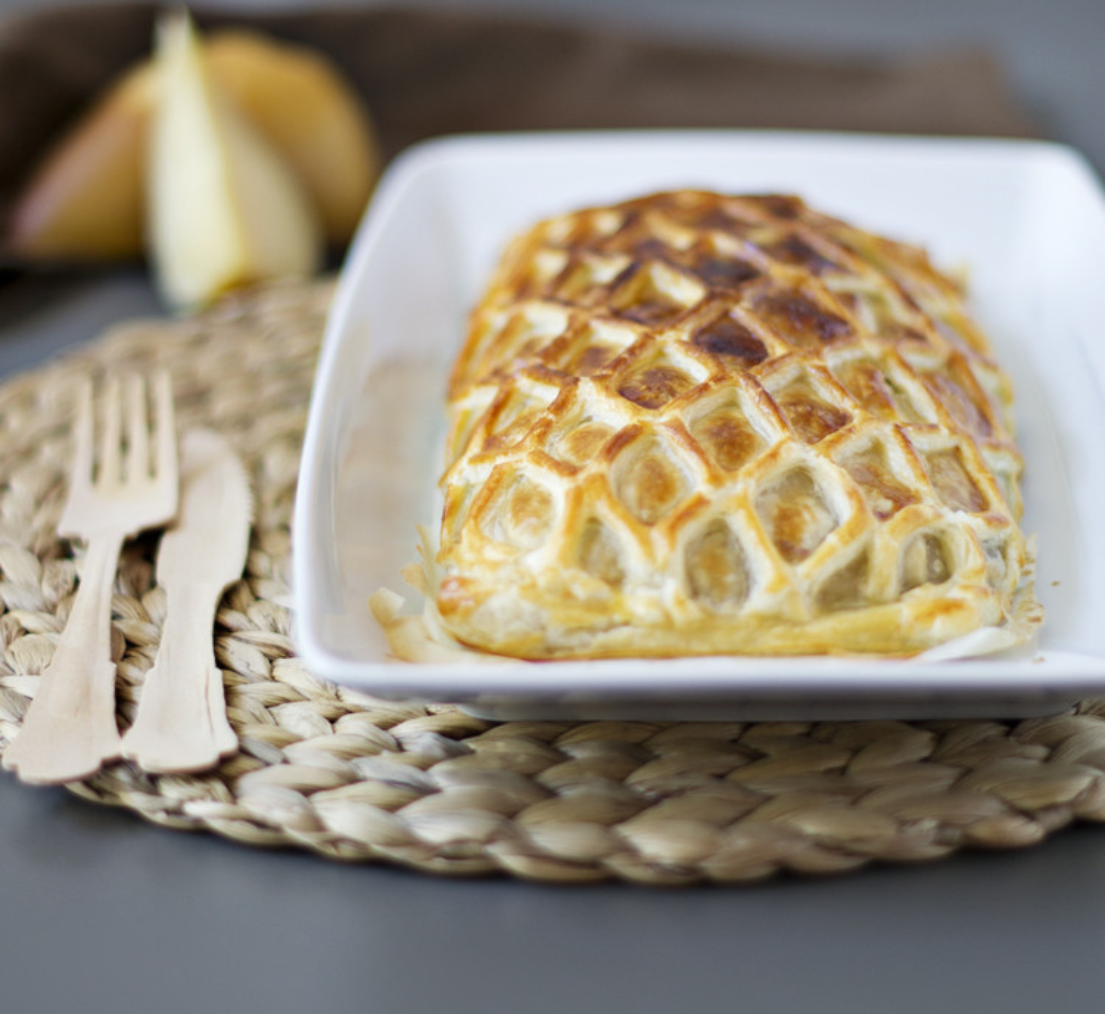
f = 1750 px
At its longest, the pear half at <217, 186> measures roughly 0.09 meters.
The baked pastry parcel measures 0.12 meters across.
The pear half at <217, 186> measures 0.05 meters across.
Relative to the camera, the knife handle at <179, 690> sits at a depth of 0.37 meters.
The actual distance between the pear half at <217, 186> and the baked pastry parcel at <724, 442> is close to 0.25 meters.
